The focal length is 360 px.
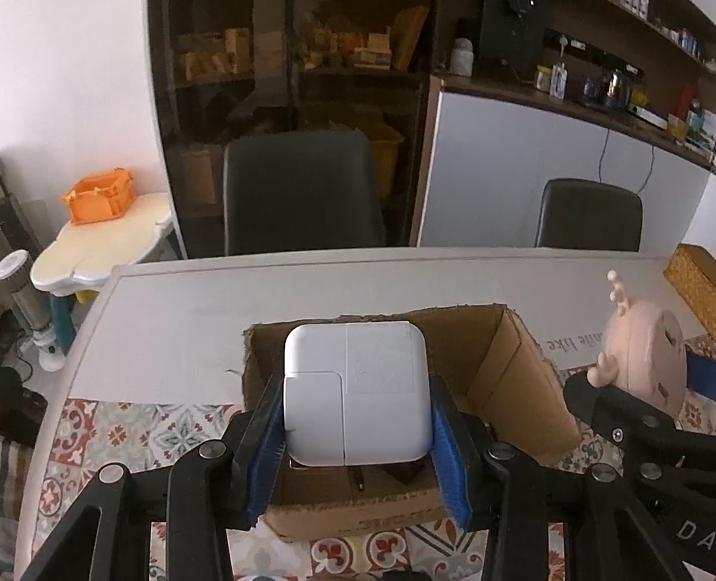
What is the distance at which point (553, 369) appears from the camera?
24.8cm

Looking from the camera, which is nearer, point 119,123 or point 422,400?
point 422,400

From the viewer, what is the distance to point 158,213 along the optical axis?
119.6 cm

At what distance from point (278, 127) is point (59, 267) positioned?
92.1cm

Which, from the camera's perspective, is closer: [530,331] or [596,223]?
[530,331]

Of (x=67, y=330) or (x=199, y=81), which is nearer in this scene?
(x=199, y=81)

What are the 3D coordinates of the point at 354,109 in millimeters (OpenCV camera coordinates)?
(-12, -582, 1040)

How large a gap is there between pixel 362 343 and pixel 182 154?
1168mm

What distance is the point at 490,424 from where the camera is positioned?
344 millimetres

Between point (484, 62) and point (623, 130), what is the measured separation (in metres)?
0.574

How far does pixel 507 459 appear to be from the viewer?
0.228ft

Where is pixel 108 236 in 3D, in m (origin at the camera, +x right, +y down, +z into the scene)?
(-0.931, -0.206, 1.080)

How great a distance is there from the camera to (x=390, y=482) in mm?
314

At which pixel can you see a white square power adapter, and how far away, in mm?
(357, 392), 98 mm

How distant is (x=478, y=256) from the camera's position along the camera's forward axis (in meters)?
0.630

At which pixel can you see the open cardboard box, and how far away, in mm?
[510,381], 306 mm

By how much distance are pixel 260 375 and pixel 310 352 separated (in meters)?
0.196

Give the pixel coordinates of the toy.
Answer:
(643, 352)

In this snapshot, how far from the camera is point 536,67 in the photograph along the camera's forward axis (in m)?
1.074

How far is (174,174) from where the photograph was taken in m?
1.017
